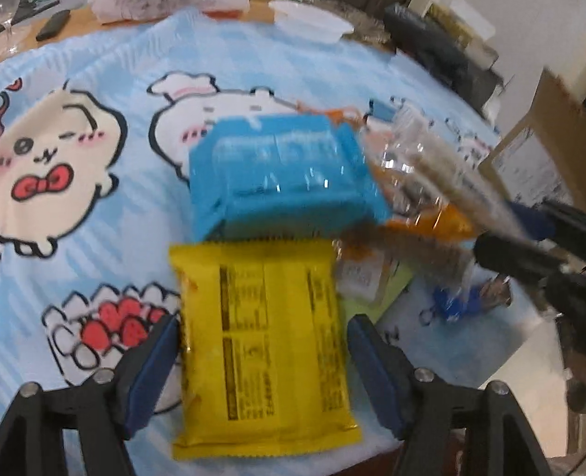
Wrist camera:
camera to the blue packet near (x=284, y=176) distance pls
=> approx. 12.7 cm
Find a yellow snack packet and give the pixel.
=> (x=266, y=347)
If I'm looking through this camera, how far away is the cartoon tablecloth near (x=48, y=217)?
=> approx. 12.0 cm
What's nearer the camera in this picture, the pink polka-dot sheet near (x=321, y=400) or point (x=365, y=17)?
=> no pink polka-dot sheet in view
